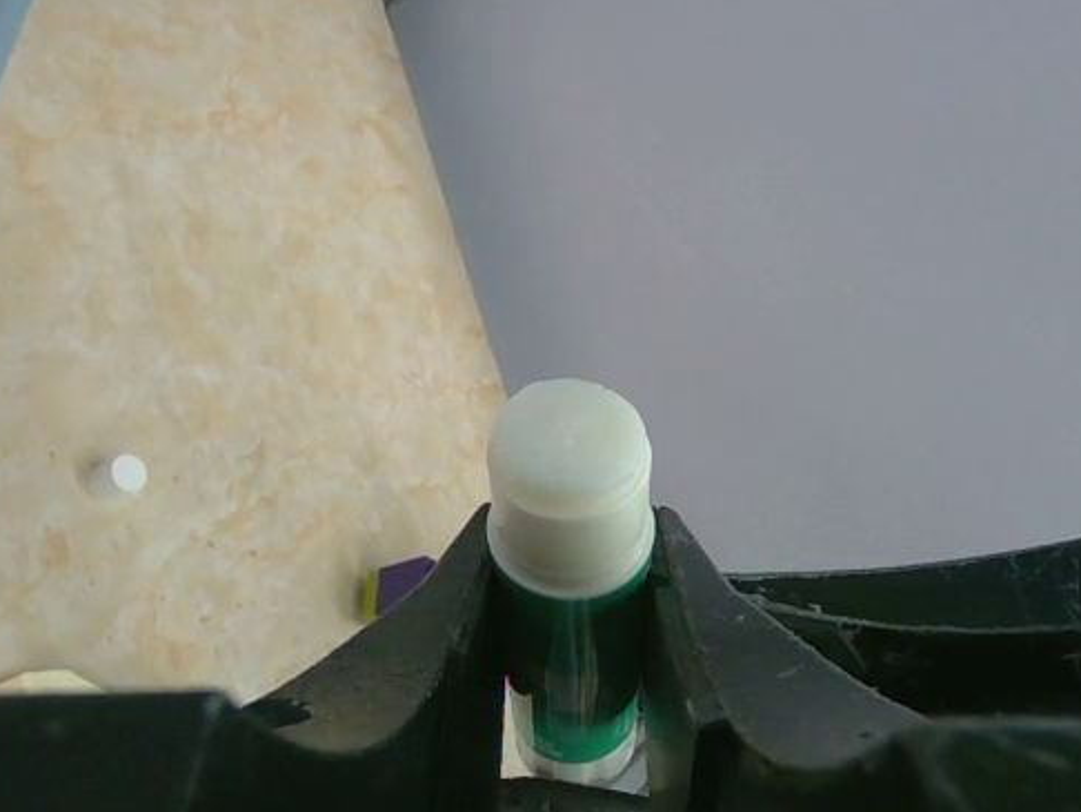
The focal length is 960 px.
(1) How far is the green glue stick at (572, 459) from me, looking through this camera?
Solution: Somewhere near 10 centimetres.
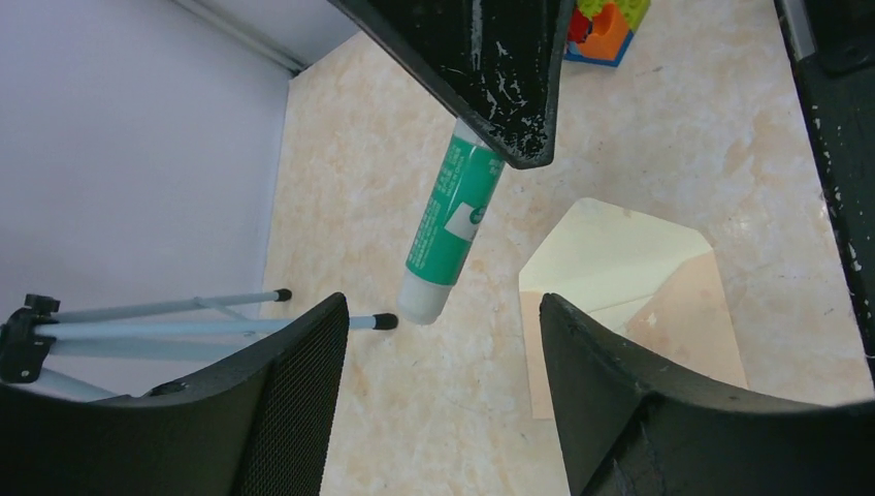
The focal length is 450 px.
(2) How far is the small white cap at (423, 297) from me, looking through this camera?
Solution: Somewhere near 15 centimetres.
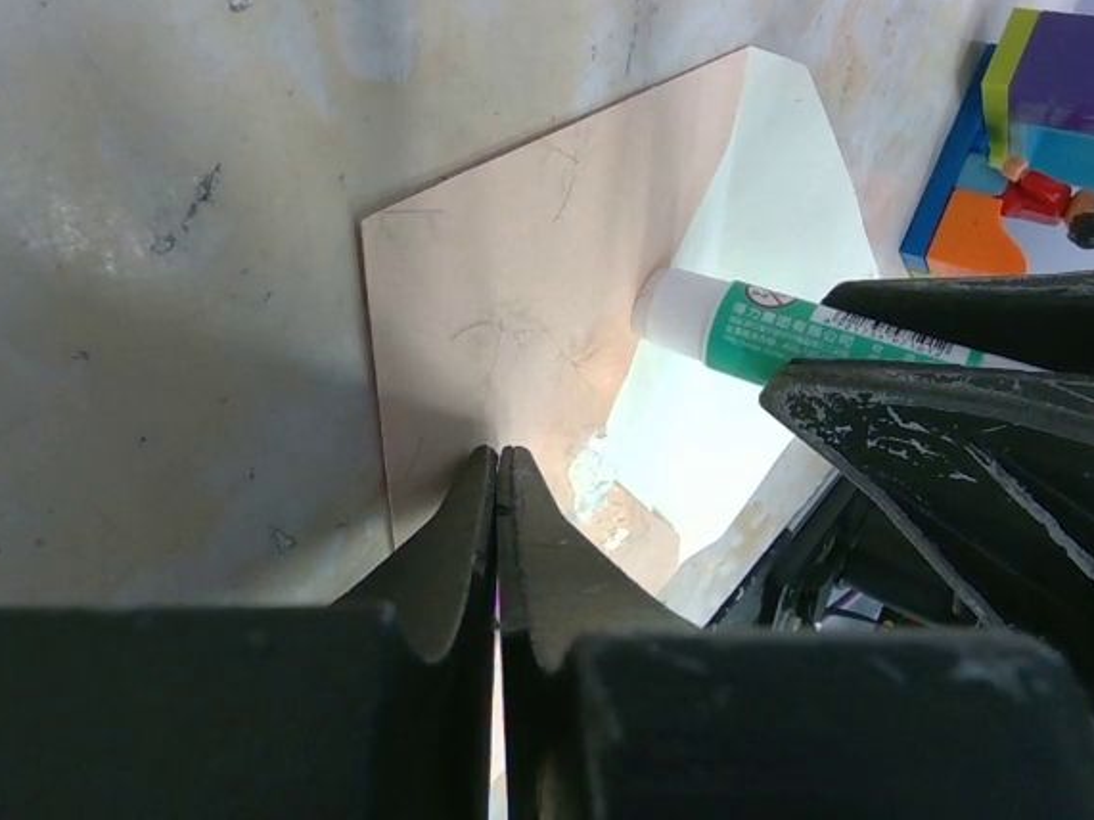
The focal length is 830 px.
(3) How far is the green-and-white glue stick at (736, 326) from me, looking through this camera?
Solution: Somewhere near 16 centimetres.
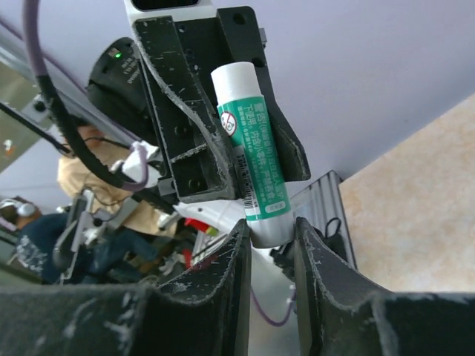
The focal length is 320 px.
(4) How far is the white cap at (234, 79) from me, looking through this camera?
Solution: Somewhere near 12 centimetres.
